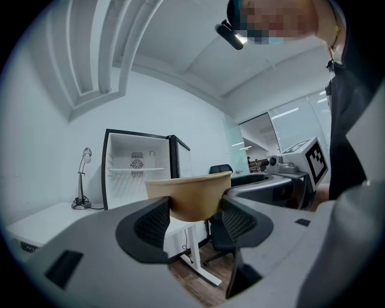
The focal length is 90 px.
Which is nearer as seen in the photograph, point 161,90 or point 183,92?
point 161,90

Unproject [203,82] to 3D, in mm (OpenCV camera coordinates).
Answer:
(248, -1966, 2096)

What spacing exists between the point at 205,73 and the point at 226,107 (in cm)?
124.8

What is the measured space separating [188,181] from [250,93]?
10.336 feet

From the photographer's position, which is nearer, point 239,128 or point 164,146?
point 164,146

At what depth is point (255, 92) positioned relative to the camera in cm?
197.5

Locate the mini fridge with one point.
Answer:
[137, 170]

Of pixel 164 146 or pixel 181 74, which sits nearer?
pixel 164 146

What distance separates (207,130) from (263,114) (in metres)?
1.76

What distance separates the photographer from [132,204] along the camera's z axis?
59mm

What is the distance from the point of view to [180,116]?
48.43 inches

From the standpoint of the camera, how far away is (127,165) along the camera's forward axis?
0.59 meters

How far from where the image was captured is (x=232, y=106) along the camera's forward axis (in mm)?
2571

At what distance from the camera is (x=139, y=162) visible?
650mm

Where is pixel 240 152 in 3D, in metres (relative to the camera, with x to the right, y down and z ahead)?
(1.220, -0.048, 2.231)

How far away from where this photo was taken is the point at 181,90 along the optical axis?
1.40 metres

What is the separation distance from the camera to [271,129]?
86.74 inches

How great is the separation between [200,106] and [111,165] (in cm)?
166.4
